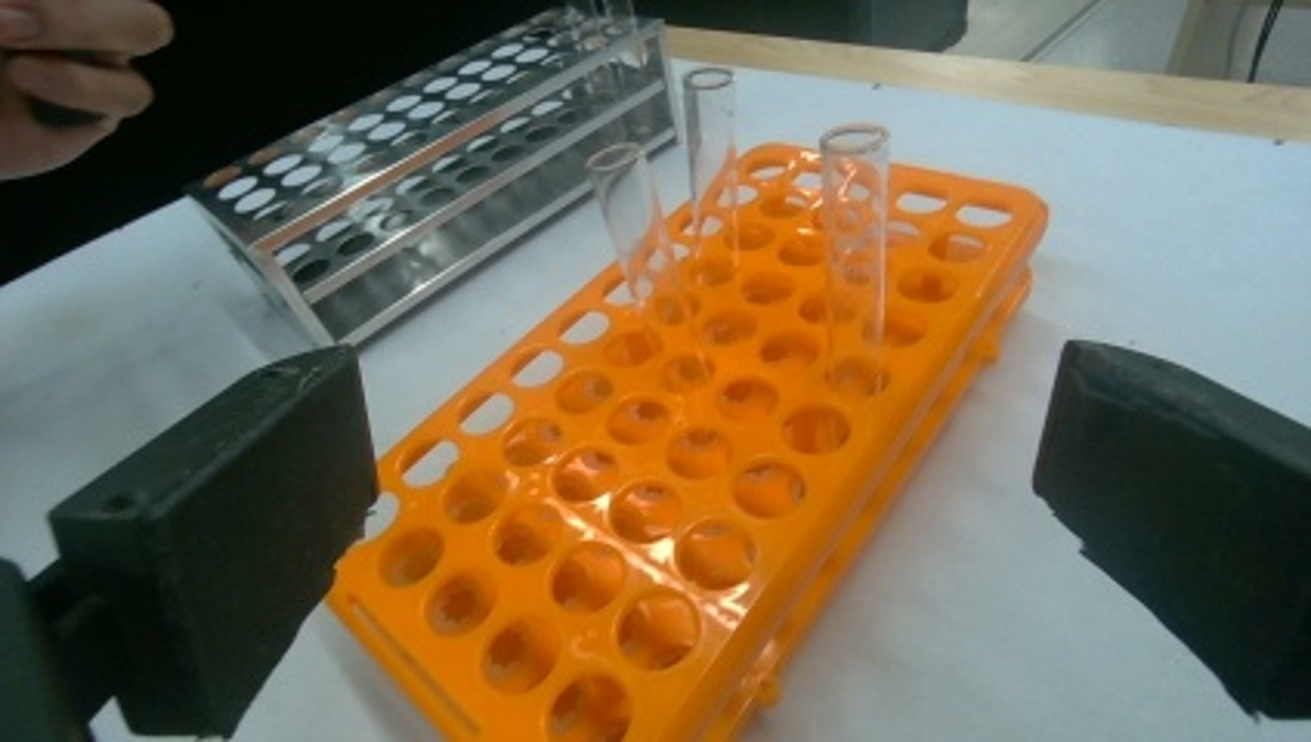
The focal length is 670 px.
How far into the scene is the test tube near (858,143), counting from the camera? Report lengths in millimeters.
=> The depth is 150 millimeters.
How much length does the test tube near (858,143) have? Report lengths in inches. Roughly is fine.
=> That's around 3 inches.
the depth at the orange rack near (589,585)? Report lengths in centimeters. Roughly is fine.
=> Somewhere near 16 centimeters.
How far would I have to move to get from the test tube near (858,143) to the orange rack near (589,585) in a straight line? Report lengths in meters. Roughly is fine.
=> approx 0.12 meters
